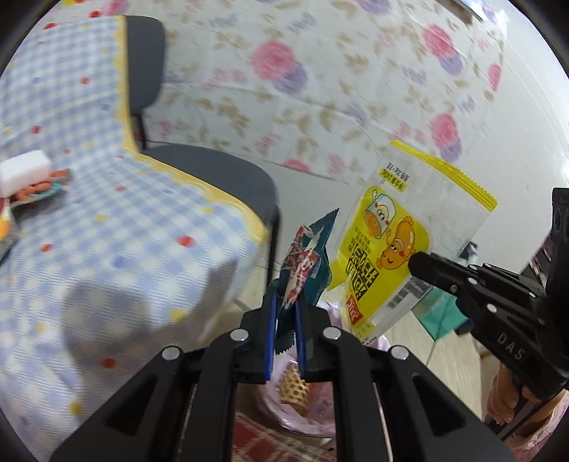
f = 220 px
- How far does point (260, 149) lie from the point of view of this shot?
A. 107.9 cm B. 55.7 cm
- B
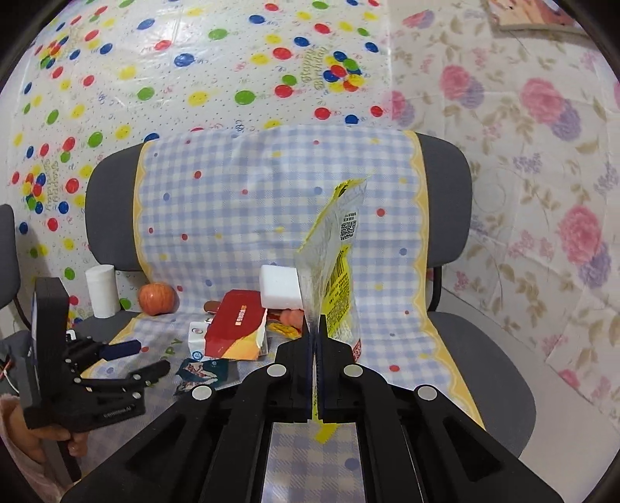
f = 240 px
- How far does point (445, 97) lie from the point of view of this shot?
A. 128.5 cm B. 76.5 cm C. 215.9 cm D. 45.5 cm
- D
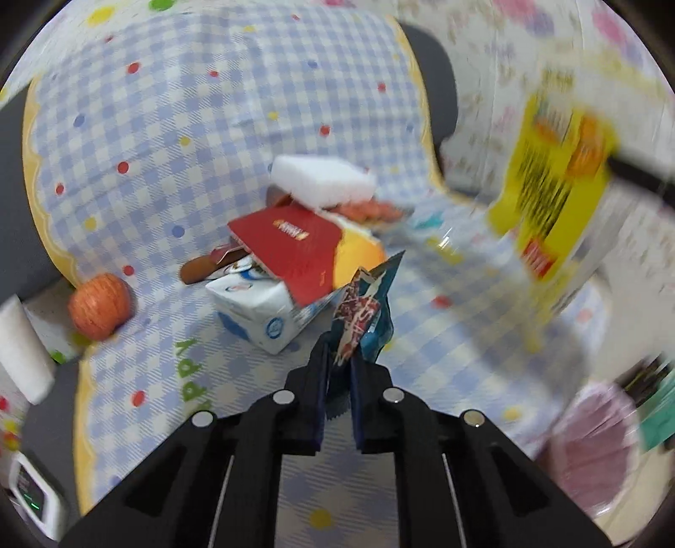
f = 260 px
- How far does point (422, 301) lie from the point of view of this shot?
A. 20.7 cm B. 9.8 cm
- A
